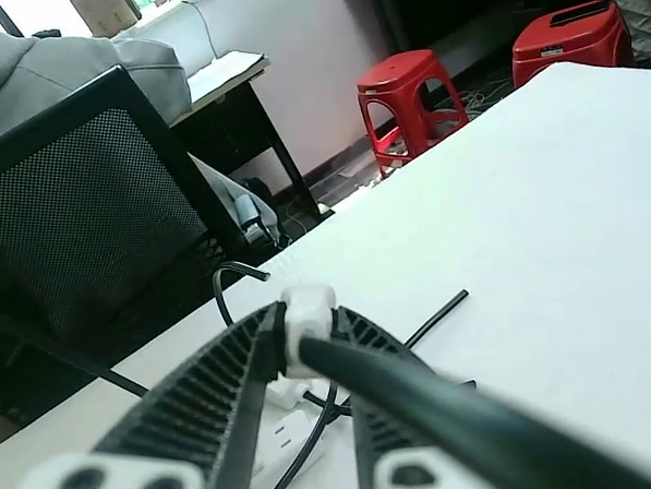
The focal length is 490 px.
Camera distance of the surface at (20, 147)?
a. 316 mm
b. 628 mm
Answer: b
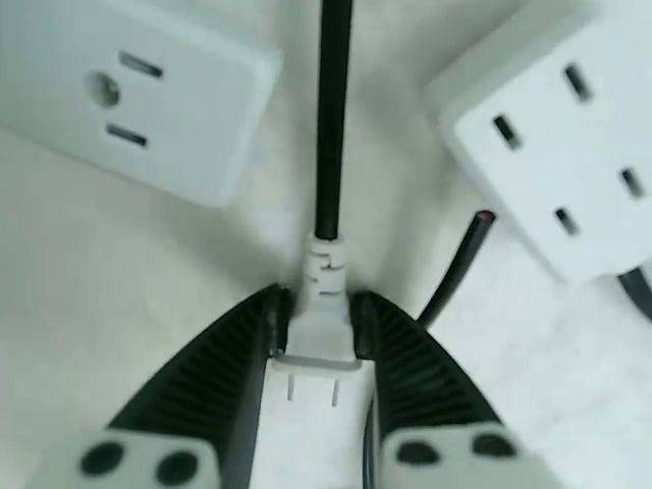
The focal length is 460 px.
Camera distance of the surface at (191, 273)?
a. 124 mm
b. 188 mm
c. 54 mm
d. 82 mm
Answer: a
